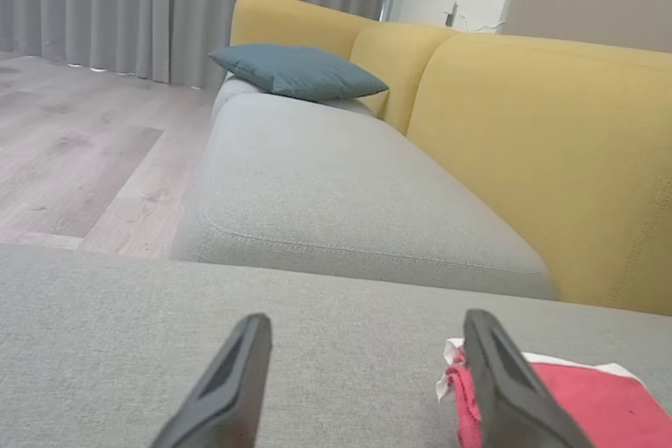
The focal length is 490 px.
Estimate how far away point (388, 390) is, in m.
0.324
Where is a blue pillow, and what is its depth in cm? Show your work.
Location: (298, 69)
Edges: (210, 54), (388, 89)
Size in the image = √((388 - 210)² + (89 - 54)²) = 181 px
True size ≈ 65.8 cm
Depth = focal length × true size / size in the image = 490 × 65.8 / 181 = 178.1 cm
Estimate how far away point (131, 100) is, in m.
2.611
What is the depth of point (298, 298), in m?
0.420
